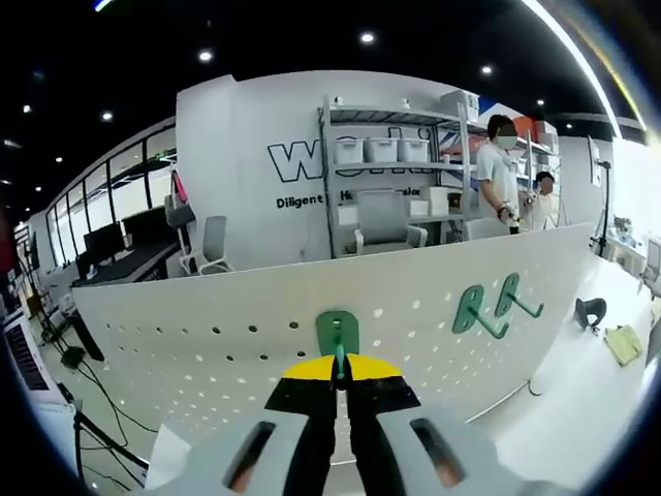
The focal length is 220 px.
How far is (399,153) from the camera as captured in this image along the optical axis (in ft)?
6.255

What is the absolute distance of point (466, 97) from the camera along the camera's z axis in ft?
5.702

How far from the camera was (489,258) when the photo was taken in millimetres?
131

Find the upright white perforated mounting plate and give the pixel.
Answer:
[413,310]

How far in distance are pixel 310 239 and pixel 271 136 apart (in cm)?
129.5

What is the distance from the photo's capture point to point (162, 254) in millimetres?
1694

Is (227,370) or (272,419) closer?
(272,419)

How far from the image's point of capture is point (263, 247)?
249.7 cm

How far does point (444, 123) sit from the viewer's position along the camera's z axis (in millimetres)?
2044

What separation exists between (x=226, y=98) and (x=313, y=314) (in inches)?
104.20

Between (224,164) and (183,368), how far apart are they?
239.4 cm

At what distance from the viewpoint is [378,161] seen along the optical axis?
1.876 m

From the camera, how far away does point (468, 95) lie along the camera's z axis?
68.51 inches

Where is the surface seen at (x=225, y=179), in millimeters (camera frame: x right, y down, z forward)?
(-1192, -797, 2051)

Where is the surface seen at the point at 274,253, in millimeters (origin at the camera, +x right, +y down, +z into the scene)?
(-742, 6, 2552)

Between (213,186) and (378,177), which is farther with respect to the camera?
(378,177)

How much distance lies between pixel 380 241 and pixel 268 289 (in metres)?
2.090
